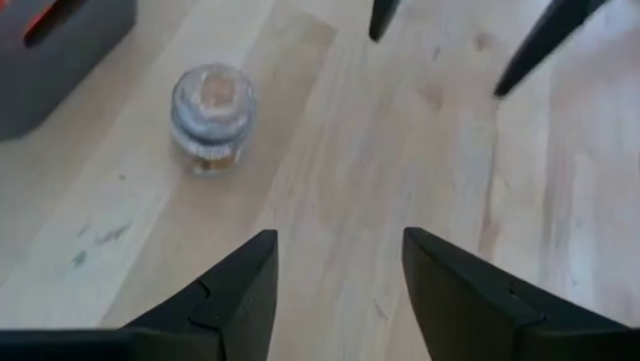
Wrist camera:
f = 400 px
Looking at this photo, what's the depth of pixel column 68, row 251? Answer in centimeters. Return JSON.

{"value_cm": 18.4}

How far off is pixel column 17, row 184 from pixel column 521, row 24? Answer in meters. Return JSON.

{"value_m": 0.402}

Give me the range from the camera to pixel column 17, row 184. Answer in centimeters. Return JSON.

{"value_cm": 18.7}

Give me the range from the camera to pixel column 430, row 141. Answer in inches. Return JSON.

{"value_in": 11.1}

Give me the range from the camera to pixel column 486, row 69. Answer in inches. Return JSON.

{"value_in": 12.9}

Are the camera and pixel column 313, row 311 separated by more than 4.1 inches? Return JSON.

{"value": true}

